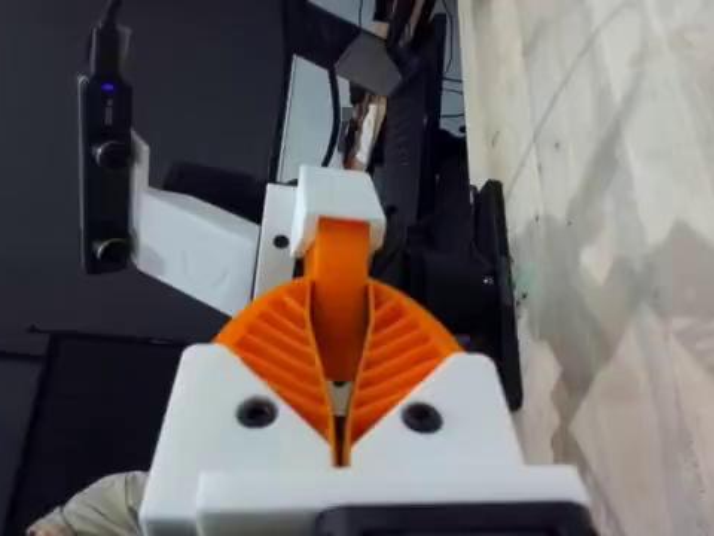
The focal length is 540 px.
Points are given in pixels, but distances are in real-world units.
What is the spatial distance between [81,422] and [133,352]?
26.5 cm

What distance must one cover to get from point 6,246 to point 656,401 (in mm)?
2467

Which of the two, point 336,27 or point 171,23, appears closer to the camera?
point 336,27

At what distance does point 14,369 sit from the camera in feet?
6.561

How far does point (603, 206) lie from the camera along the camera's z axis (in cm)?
33.9

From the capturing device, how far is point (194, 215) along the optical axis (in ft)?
1.032

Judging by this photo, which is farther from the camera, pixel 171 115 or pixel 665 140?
pixel 171 115

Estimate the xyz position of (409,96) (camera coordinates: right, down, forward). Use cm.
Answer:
(8.4, -27.8, 88.0)

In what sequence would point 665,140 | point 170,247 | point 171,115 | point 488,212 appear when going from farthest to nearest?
point 171,115 → point 488,212 → point 170,247 → point 665,140

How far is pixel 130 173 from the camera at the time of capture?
1.044 feet

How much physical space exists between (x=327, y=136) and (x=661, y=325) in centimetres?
233.5

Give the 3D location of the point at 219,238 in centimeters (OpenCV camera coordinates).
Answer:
(-8.0, -1.7, 30.9)

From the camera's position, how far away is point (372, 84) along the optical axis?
0.905 m

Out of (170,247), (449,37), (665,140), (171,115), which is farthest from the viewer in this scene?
(171,115)

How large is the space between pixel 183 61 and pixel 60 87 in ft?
1.903

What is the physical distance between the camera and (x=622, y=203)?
320 millimetres

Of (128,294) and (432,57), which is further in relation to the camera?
(128,294)

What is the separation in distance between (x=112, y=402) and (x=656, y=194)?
177.8 centimetres

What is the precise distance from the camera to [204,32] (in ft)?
8.565

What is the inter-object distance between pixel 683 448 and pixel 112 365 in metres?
1.806

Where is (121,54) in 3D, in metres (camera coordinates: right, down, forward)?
(-0.132, -0.120, 0.295)

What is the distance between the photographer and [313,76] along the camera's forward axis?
261.7 centimetres

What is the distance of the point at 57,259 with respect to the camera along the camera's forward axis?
7.128ft
